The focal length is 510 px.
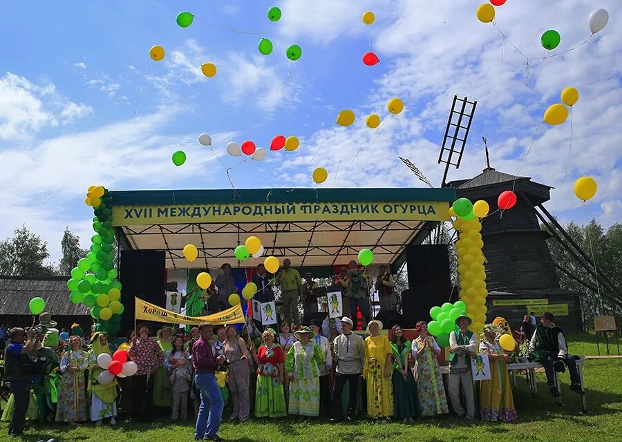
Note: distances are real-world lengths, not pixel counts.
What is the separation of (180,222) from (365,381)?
487cm

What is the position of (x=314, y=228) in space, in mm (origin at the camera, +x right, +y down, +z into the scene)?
(91, 174, 12320)

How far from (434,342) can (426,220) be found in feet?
12.7

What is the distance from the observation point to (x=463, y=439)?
5648 mm

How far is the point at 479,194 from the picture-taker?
2114 cm

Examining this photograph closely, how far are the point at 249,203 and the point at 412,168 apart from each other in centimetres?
1318

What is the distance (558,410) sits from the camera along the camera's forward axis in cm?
712

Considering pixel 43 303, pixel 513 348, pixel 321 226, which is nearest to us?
pixel 513 348

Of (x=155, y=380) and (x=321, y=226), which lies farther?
(x=321, y=226)

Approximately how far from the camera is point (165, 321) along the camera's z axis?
7.54 meters

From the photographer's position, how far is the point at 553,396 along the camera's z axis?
25.6ft

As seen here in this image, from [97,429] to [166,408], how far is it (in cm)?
123

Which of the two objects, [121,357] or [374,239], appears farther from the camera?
[374,239]

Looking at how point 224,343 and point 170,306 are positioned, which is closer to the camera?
point 224,343

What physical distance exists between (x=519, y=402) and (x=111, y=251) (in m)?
7.44

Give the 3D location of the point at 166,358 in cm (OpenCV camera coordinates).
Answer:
(-213, 202, 757)

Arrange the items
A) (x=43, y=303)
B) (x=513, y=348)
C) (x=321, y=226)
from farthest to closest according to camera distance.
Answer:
(x=321, y=226) > (x=43, y=303) > (x=513, y=348)

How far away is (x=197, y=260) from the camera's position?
1491 centimetres

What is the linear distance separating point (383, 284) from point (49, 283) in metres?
20.2

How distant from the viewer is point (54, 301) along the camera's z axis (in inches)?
949

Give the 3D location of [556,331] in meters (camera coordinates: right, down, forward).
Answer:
(3.54, 1.60, 7.39)

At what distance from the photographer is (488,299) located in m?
20.1

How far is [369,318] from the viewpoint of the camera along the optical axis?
35.1 ft
